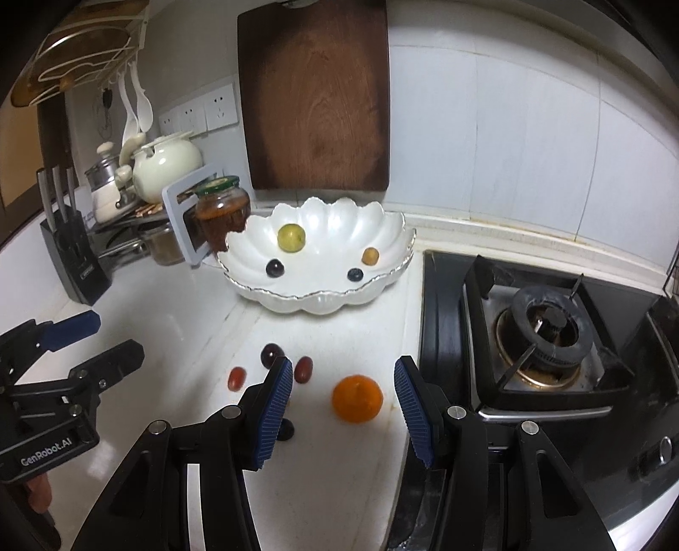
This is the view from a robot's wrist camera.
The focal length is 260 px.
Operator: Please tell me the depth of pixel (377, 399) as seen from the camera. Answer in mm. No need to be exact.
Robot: About 207mm
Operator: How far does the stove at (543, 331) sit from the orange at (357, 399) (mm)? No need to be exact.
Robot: About 215mm
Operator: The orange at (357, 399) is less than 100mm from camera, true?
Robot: No
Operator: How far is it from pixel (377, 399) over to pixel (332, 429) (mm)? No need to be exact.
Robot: About 52mm
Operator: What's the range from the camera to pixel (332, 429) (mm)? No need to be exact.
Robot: About 214mm
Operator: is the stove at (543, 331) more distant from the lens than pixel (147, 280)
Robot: No
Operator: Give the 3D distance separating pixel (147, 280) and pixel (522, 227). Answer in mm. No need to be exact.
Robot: About 754mm
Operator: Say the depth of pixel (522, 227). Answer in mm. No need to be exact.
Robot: About 404mm
